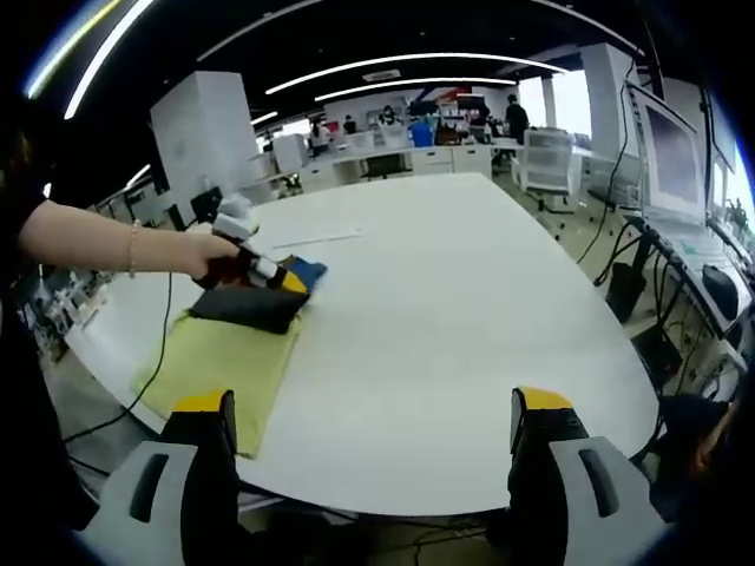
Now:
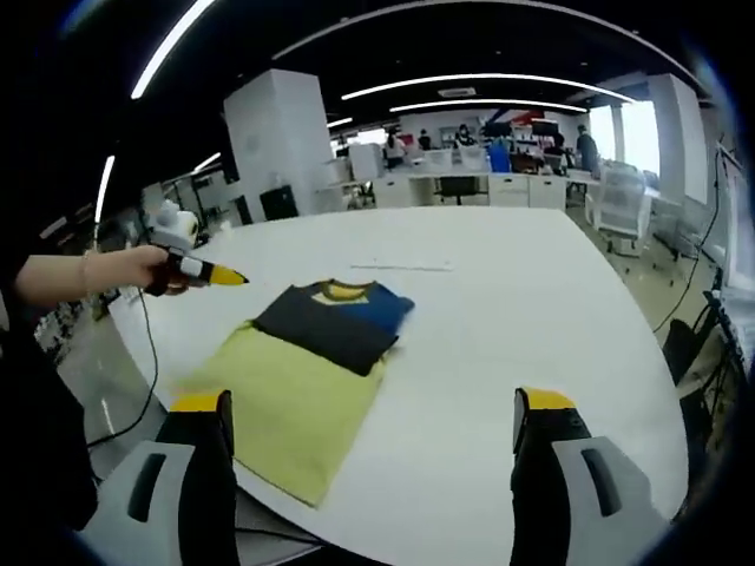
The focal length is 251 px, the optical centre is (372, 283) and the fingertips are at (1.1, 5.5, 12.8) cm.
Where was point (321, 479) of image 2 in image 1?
[255, 432]
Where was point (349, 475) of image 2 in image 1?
[282, 427]
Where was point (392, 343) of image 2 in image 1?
[305, 302]
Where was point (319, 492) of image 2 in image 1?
[255, 444]
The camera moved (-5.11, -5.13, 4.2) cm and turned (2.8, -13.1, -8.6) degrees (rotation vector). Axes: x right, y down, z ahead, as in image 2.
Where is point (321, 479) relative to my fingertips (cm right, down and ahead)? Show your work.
In image 1: (255, 432)
Lens distortion: too large to triangulate
Depth by eye ≈ 21.6 cm
Right of the camera ≈ -5.9 cm
Down from the camera ≈ 22.3 cm
From the fingertips = (right, down, depth) - fingertips = (-5.9, 22.3, 21.6) - (1.1, 5.5, 12.8) = (-7.0, 16.8, 8.8) cm
Between the fingers? no
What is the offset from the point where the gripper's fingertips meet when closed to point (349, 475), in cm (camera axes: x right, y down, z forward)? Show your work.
In image 1: (282, 427)
Lens distortion: too large to triangulate
Depth by eye ≈ 21.9 cm
Right of the camera ≈ -2.6 cm
Down from the camera ≈ 21.6 cm
From the fingertips = (right, down, depth) - fingertips = (-2.6, 21.6, 21.9) - (1.1, 5.5, 12.8) = (-3.7, 16.1, 9.1) cm
Between the fingers? no
